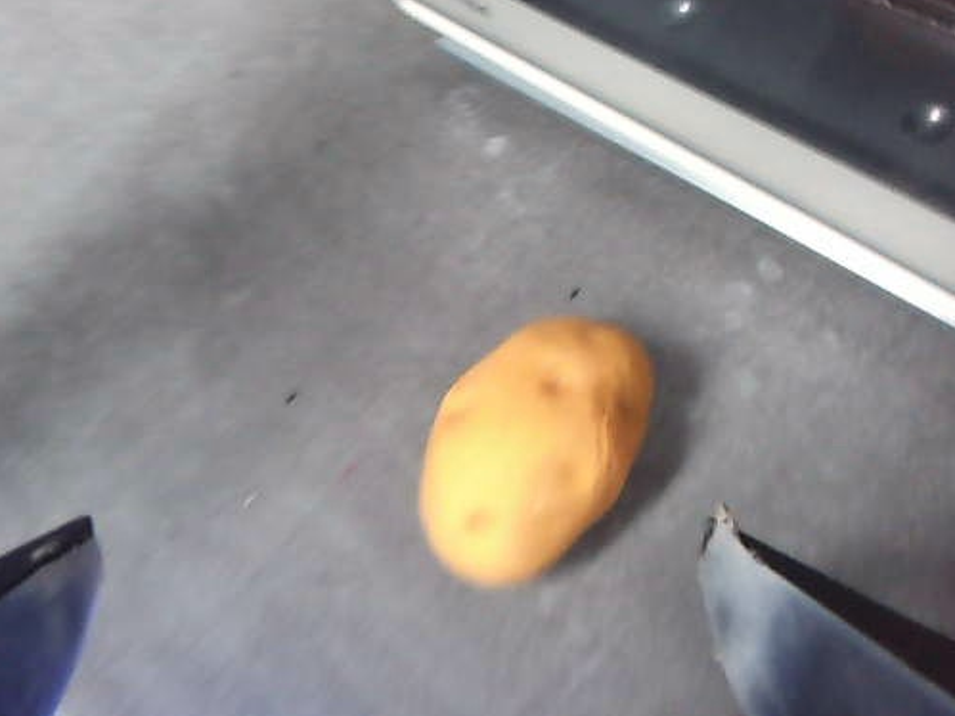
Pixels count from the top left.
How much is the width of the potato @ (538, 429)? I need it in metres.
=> roughly 0.063 metres
